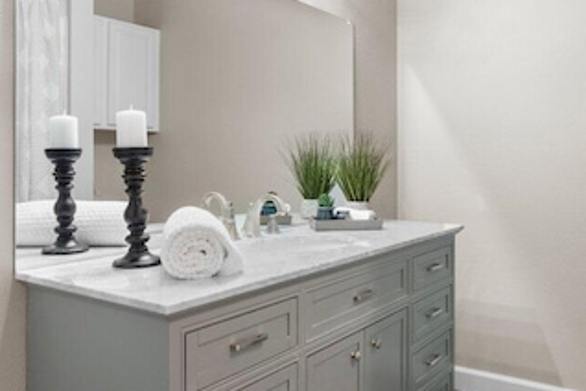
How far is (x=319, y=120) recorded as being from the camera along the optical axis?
250cm

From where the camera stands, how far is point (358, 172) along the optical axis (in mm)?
2452

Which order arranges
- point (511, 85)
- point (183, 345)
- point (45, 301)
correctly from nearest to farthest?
1. point (183, 345)
2. point (45, 301)
3. point (511, 85)

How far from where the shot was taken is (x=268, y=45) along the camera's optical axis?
224 cm

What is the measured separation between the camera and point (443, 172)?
113 inches

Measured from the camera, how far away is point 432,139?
2.91 m

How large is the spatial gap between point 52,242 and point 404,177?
193 centimetres

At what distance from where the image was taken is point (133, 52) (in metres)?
1.75

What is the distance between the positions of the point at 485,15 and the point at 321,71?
3.05 ft

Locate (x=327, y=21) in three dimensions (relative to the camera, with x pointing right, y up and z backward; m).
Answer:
(0.17, 0.80, -2.53)

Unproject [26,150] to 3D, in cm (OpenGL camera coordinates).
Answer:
(-67, 12, -149)

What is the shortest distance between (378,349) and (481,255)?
1.18 metres

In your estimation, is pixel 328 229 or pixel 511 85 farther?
pixel 511 85

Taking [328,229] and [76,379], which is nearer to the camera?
[76,379]

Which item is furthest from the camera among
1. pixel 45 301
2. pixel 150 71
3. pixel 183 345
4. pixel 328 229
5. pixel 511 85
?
pixel 511 85

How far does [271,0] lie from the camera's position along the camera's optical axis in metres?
2.24

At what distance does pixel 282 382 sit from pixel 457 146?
181cm

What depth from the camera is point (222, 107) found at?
6.70 feet

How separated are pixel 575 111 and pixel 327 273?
1621 millimetres

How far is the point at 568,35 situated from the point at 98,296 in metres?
2.29

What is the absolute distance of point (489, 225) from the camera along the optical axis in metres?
2.72

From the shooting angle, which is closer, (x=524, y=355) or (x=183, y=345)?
(x=183, y=345)

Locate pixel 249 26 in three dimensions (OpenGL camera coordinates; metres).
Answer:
(-0.16, 0.65, -2.13)
